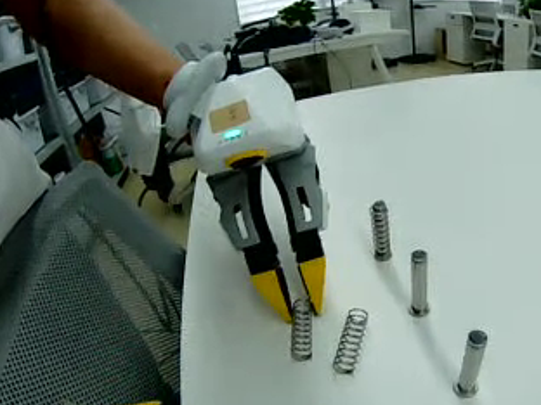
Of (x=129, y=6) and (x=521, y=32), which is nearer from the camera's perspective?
(x=521, y=32)

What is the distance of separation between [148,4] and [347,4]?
2.848 metres

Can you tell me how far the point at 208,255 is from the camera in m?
0.408

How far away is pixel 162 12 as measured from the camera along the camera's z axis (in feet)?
13.344

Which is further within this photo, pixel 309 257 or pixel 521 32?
pixel 521 32

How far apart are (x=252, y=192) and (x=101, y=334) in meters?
0.188

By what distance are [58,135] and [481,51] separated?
15.403ft

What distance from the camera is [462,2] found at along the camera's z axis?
4147 mm

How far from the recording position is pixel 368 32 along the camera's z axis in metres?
2.177

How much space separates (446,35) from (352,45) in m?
3.020

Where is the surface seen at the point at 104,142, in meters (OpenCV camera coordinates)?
(-1.348, -0.492, 2.707)

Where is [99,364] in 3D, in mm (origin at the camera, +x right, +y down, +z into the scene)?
(-156, 131, 271)

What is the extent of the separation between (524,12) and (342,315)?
172.70 inches

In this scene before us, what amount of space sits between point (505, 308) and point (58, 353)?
1.200 feet

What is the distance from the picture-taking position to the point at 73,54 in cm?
32.9

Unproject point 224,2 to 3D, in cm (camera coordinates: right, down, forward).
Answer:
(-70.7, -249.4, 410.3)

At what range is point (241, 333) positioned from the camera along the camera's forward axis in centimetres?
29.7

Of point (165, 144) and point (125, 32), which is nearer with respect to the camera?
point (125, 32)

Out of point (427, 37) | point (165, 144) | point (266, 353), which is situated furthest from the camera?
point (427, 37)

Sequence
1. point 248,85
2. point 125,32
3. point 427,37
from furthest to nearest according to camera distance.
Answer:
1. point 427,37
2. point 125,32
3. point 248,85

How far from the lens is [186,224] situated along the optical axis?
207.6 cm

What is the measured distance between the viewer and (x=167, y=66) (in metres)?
0.329

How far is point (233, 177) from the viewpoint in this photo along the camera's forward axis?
11.33 inches
